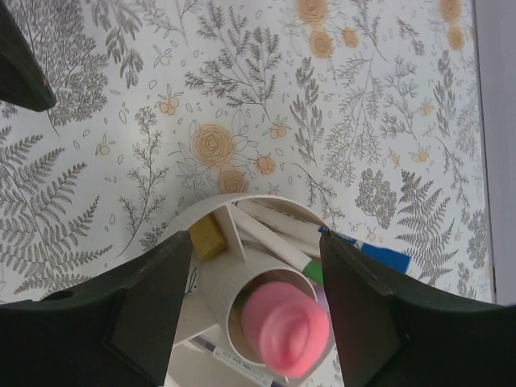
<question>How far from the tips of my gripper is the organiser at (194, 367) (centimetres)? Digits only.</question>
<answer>12.1</answer>
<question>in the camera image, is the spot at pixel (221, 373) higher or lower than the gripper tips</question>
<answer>lower</answer>
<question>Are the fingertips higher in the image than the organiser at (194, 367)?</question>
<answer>yes</answer>
